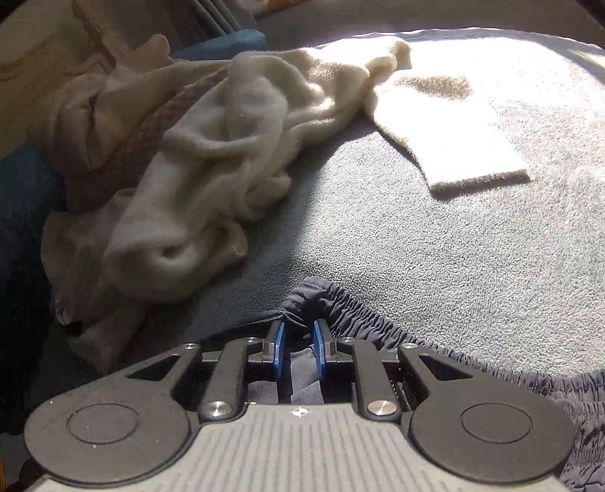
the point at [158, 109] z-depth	269 millimetres
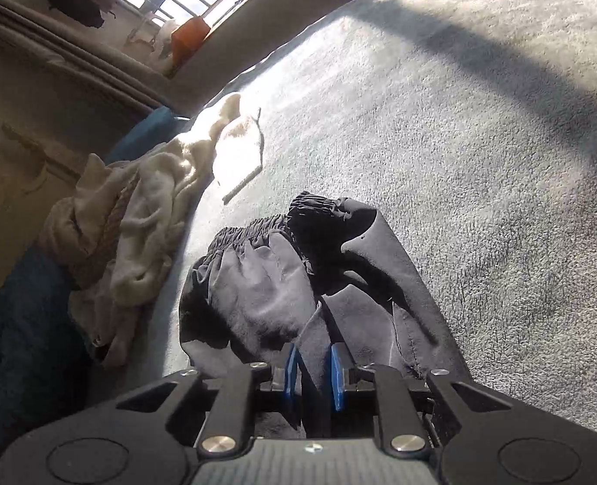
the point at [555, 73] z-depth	183 millimetres
